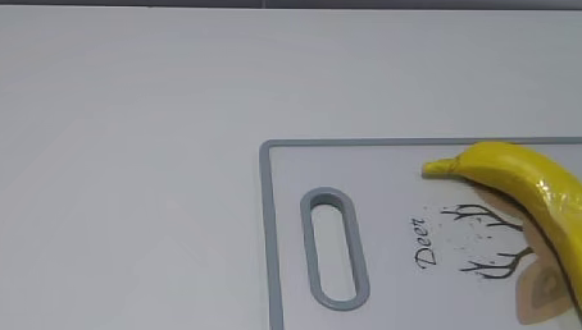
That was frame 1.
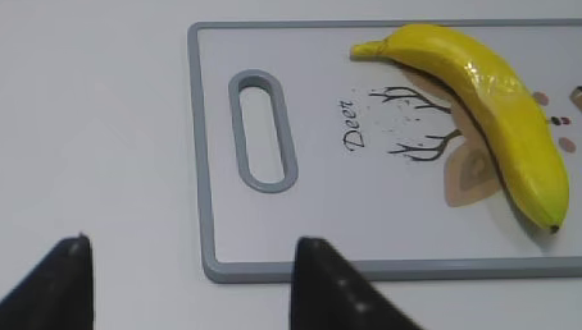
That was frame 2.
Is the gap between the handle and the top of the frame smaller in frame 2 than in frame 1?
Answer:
yes
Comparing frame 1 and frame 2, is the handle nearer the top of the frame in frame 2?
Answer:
yes
